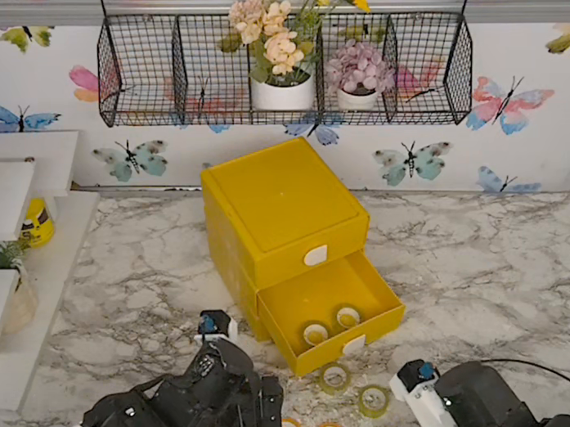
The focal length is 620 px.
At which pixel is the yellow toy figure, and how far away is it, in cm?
(41, 228), 109.5 cm
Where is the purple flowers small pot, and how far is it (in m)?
(357, 70), 0.887 m
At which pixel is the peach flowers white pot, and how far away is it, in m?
(276, 36), 0.819 m
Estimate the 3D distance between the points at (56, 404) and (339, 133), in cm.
69.3
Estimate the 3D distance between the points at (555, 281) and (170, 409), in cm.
79.1
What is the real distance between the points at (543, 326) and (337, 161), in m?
0.48
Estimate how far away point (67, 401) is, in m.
0.96
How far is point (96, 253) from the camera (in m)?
1.15
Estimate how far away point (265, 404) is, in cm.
71.9
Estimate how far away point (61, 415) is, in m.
0.94
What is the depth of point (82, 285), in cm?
109.7
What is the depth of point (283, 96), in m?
0.94
